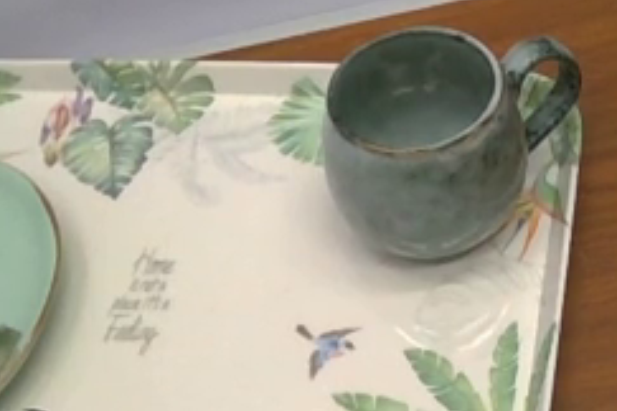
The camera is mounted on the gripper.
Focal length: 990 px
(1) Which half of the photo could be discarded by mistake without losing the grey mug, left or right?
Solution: left
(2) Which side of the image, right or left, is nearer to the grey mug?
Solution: right
